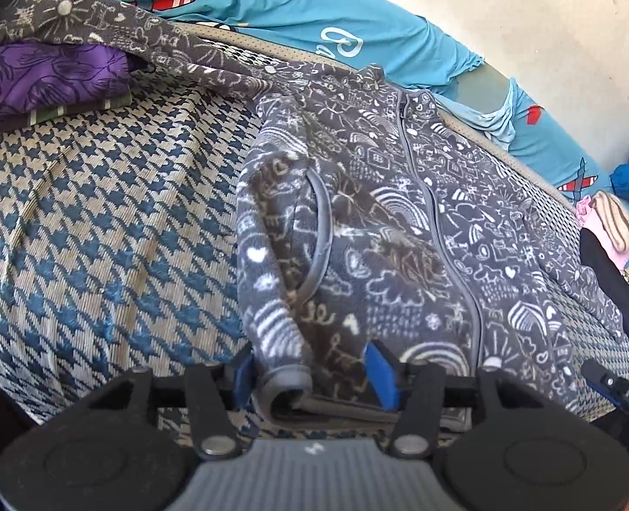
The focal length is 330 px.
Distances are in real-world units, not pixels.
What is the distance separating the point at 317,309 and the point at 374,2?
56.9 centimetres

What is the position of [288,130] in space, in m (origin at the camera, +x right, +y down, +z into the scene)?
(-0.022, -0.108, 0.269)

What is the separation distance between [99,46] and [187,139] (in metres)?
0.156

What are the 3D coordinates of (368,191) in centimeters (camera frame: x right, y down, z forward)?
(5.0, -5.9, 29.3)

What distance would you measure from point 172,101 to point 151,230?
7.44 inches

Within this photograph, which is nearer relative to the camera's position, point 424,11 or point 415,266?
point 415,266

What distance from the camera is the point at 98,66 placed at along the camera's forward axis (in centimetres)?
21.9

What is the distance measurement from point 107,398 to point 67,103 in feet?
0.886

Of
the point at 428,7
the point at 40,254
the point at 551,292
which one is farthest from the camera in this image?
the point at 428,7

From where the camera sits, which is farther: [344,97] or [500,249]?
[344,97]

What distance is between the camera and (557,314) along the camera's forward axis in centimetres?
28.2

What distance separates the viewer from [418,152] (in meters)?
0.412

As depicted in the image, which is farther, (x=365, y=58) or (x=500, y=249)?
(x=365, y=58)

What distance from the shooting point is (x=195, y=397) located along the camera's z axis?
76 millimetres

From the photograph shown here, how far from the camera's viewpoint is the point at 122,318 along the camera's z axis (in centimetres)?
15.3

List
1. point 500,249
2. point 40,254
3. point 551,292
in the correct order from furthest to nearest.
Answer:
1. point 551,292
2. point 500,249
3. point 40,254

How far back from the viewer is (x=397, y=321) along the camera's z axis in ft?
0.628

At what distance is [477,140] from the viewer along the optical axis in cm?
58.4

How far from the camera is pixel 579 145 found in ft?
2.113

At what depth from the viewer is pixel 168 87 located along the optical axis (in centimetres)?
30.8

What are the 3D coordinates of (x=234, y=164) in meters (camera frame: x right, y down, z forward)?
(-0.068, -0.079, 0.268)

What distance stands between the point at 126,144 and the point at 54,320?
0.508 ft

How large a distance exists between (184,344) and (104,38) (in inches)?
11.77
